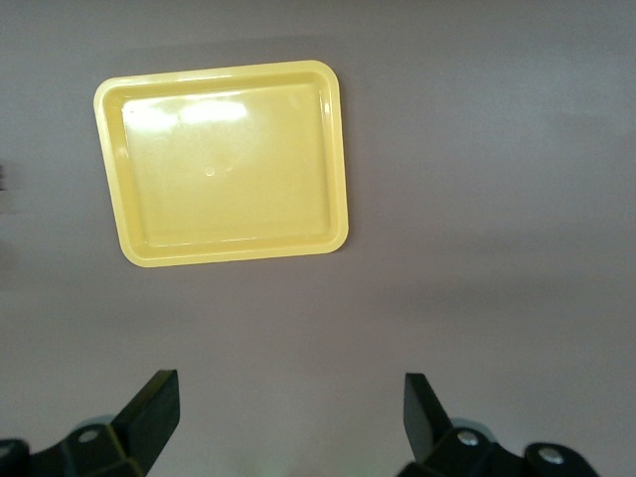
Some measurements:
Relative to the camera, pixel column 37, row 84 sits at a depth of 54.0 cm.
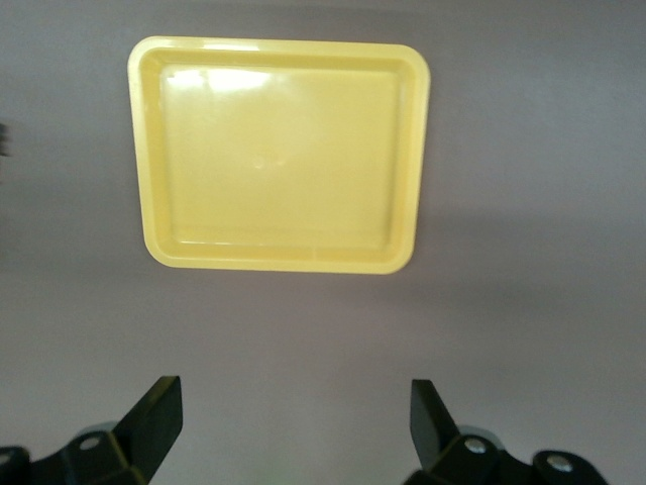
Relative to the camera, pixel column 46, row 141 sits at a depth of 47.4 cm.
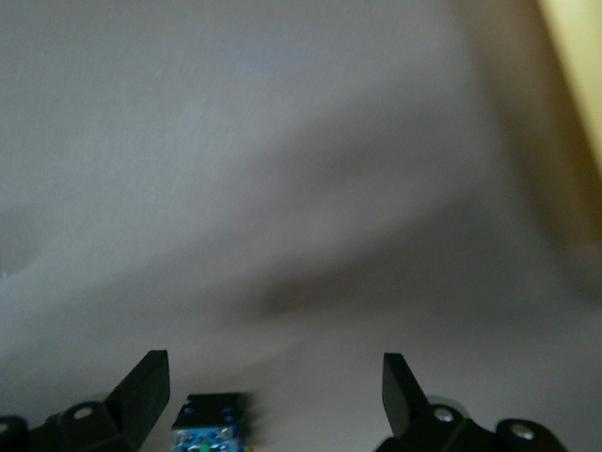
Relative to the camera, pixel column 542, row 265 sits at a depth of 19.5 cm.
